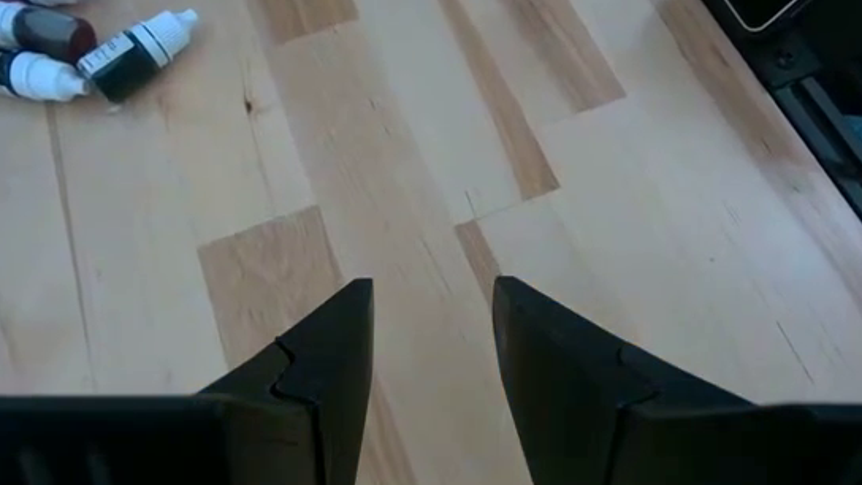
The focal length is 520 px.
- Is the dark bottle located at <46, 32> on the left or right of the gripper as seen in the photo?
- Left.
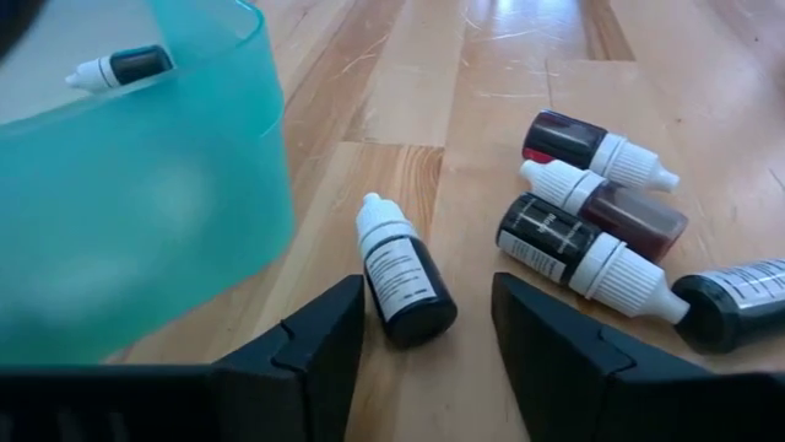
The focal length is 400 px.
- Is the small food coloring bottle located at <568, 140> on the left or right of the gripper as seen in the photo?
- Right.
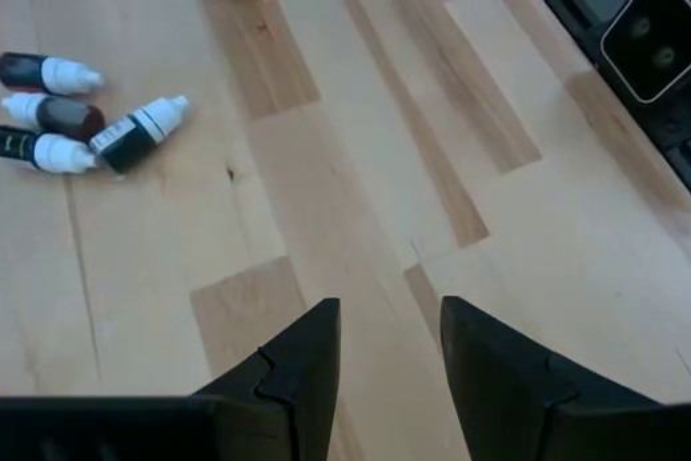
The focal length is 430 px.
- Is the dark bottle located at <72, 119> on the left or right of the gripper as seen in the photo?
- Left.
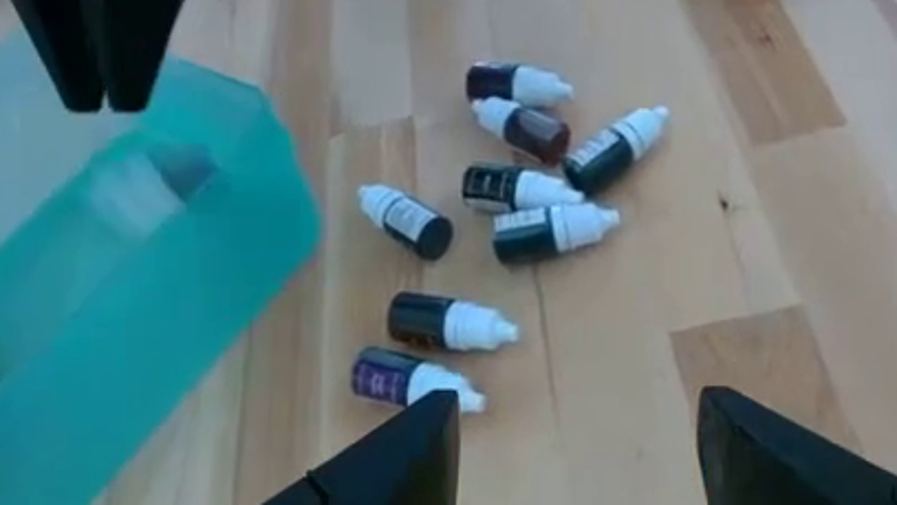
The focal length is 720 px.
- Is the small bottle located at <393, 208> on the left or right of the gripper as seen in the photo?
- Left.
